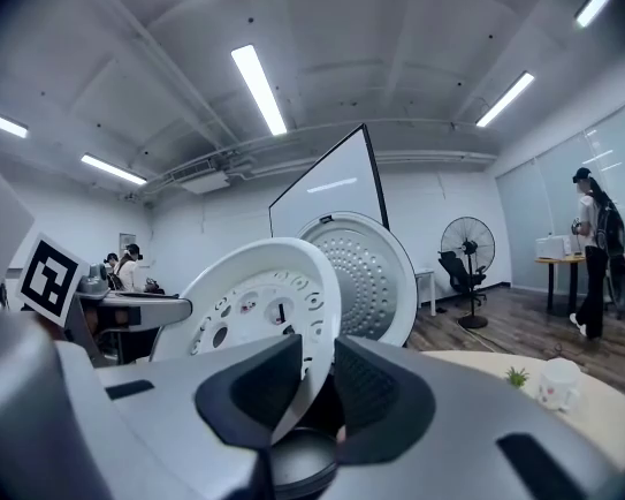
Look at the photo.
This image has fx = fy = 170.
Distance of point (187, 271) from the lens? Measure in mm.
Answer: 3398 mm
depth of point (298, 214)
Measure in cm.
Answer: 116.0 cm
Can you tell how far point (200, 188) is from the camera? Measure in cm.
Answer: 309.8 cm
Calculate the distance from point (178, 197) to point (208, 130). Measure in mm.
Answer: 2077 mm
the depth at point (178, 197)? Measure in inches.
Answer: 141.0 in
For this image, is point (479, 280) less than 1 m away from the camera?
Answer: No
